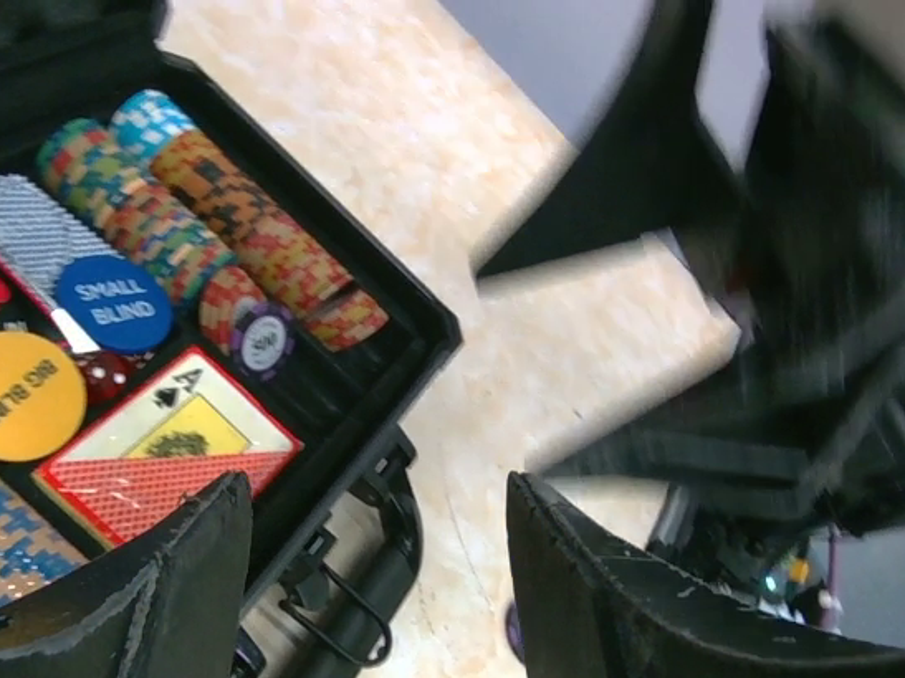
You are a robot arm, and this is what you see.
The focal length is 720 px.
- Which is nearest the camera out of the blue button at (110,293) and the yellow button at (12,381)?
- The yellow button is the nearer one.
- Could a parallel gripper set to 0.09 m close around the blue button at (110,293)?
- yes
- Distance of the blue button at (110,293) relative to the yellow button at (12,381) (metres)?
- That's roughly 0.061 m.
